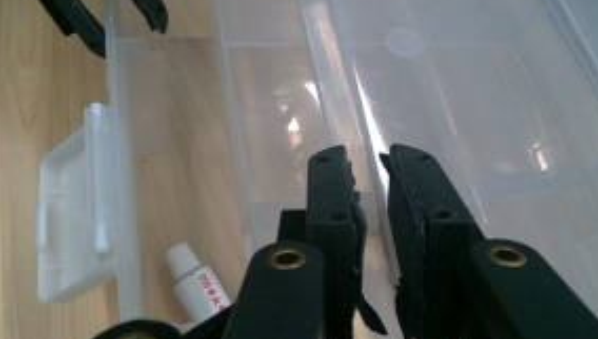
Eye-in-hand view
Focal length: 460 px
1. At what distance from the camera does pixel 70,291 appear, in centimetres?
18.9 centimetres
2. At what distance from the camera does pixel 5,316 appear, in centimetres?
23.4 centimetres
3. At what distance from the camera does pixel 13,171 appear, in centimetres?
26.7 centimetres
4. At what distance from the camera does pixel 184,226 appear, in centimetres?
27.4 centimetres
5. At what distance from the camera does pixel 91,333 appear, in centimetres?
23.9 centimetres
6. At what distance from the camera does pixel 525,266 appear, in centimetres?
6.6 centimetres
